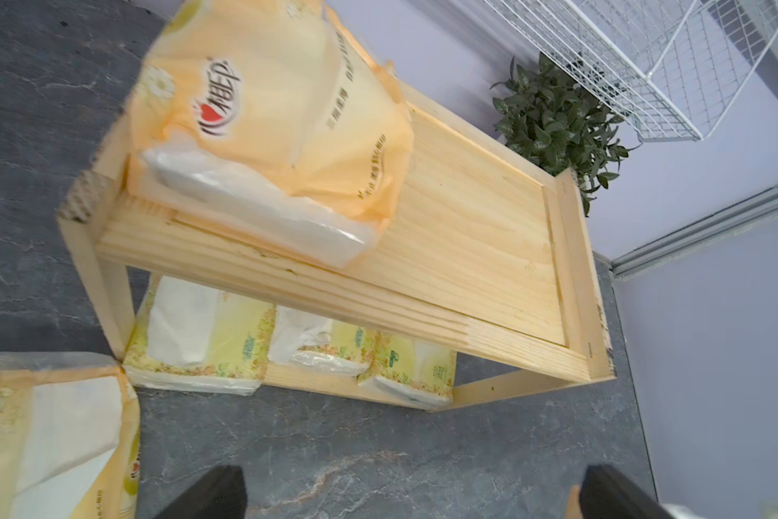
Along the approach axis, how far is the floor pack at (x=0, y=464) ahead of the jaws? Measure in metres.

Approx. 0.086 metres.

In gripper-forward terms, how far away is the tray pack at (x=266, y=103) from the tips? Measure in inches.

Approx. 3.6 inches.

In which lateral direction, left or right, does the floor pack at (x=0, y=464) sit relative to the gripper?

Left.

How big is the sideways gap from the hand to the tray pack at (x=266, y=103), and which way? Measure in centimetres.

Left by 5.4 centimetres.

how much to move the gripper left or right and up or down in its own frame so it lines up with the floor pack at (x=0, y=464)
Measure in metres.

Left by 0.247 metres, then down by 0.105 metres.

